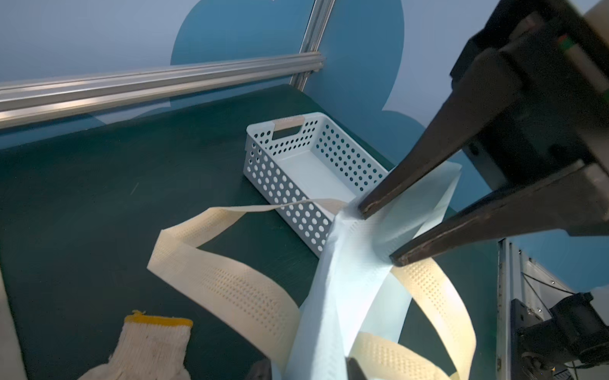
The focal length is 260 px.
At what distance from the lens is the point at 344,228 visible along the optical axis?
0.127 meters

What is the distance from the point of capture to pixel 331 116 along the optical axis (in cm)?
77.5

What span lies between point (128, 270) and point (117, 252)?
0.026 m

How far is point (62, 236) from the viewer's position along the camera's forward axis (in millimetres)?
280

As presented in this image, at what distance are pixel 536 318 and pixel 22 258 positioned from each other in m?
0.791

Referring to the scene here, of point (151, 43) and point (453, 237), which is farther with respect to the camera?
point (151, 43)

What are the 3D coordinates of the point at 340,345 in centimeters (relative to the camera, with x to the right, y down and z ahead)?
(1.1, 4.5, 7.5)

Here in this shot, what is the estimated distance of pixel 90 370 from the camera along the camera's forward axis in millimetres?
217

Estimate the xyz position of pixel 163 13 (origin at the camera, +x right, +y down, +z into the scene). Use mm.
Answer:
(-213, -248, 418)

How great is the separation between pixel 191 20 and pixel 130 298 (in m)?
0.419

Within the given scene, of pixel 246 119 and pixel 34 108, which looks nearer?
pixel 34 108

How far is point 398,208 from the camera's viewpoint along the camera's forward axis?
0.141m

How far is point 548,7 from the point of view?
104mm

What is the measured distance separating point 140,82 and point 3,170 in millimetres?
192

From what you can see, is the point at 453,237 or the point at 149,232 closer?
the point at 453,237

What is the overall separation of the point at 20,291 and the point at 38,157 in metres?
0.169

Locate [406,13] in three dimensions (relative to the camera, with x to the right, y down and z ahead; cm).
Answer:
(22.8, -36.6, 61.0)

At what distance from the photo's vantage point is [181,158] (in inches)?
16.32

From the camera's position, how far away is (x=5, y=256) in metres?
0.249

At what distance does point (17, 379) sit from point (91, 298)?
7.2cm

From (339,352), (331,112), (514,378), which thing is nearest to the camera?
(339,352)

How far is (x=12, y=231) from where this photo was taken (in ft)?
0.871

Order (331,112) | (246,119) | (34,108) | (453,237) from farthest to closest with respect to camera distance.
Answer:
(331,112) > (246,119) > (34,108) > (453,237)
